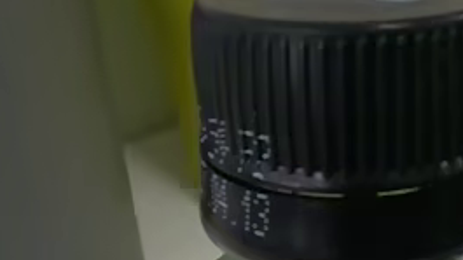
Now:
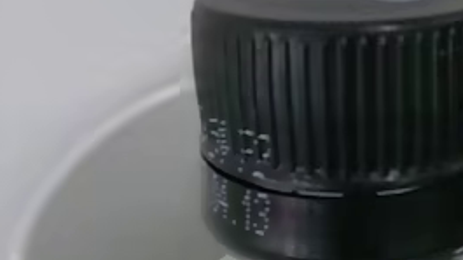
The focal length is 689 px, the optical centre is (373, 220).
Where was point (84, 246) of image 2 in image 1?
out of view
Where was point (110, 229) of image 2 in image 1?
out of view
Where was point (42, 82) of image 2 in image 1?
out of view
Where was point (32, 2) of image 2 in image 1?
out of view
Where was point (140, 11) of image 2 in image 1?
out of view
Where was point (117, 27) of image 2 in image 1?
out of view
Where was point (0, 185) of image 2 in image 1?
out of view
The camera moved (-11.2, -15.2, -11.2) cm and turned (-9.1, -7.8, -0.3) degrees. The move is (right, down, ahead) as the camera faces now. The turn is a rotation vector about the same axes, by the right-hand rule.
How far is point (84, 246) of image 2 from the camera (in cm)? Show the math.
Same point in image 1: out of view, so can't triangulate
Depth: about 33.3 cm
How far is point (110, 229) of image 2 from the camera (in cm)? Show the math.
Same point in image 1: out of view, so can't triangulate
Depth: about 34.5 cm
